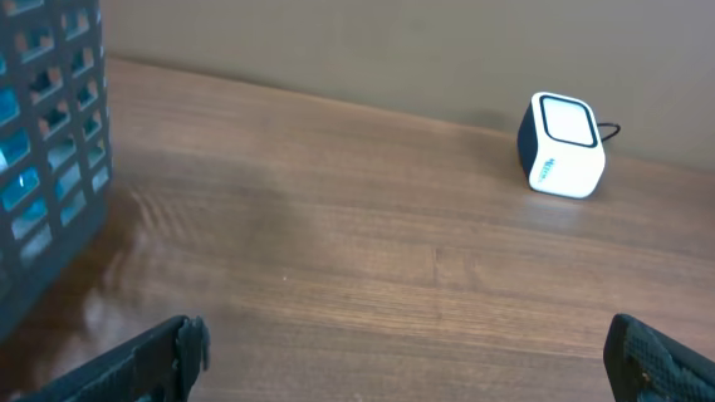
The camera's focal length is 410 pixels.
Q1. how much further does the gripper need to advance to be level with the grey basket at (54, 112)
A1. Approx. 17.3 centimetres

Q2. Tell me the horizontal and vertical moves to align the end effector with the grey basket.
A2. Left 21.3 centimetres; up 0.8 centimetres

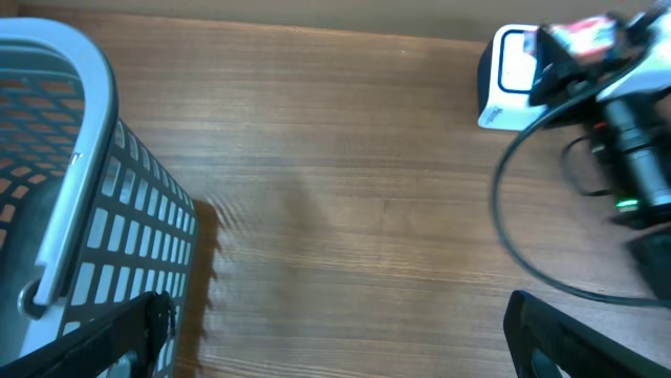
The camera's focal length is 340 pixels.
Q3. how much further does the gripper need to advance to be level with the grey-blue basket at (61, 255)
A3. Approx. 7.3 centimetres

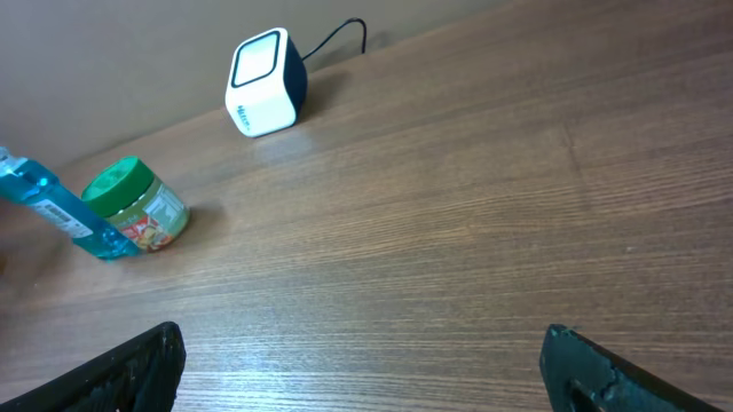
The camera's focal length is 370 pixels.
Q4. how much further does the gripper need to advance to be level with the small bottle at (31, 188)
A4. Approx. 25.8 centimetres

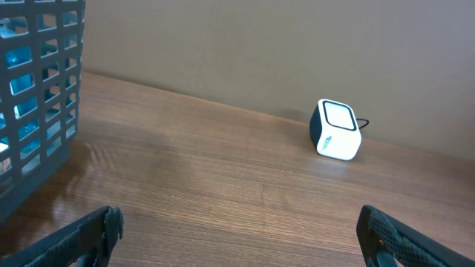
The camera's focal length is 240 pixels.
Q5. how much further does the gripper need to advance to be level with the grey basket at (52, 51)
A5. Approx. 18.3 centimetres

